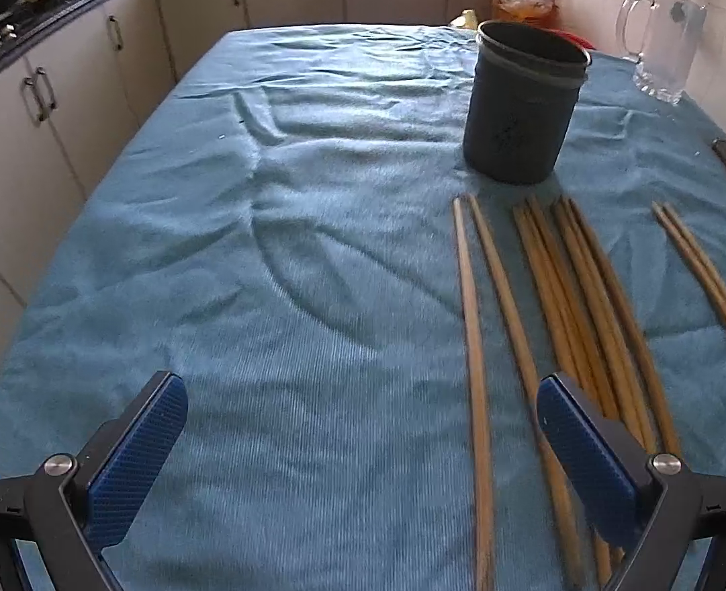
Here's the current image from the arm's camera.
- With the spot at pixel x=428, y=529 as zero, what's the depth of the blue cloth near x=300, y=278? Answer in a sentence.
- From the camera, the blue cloth near x=300, y=278 is more distant than the spot at pixel x=428, y=529 by 79 mm.
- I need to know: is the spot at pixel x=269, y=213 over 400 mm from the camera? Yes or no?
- no
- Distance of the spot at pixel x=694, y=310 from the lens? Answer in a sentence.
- From the viewpoint of this photo, the spot at pixel x=694, y=310 is 211 mm away.
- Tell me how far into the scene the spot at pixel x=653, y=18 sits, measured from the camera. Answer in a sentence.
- Looking through the camera, the spot at pixel x=653, y=18 is about 348 mm away.
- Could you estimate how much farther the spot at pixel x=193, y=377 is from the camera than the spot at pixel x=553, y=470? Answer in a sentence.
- Taking the spot at pixel x=553, y=470 as the reference, the spot at pixel x=193, y=377 is farther away by 30 mm.
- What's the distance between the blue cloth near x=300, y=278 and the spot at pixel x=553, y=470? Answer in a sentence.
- Going straight from the blue cloth near x=300, y=278 to the spot at pixel x=553, y=470 covers 165 mm.
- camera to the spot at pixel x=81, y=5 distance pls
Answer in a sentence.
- Relative to the camera, the spot at pixel x=81, y=5 sits at a depth of 744 mm.
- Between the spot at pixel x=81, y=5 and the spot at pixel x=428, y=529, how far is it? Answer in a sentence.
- The distance separating the spot at pixel x=428, y=529 and the spot at pixel x=81, y=5 is roughly 1360 mm.
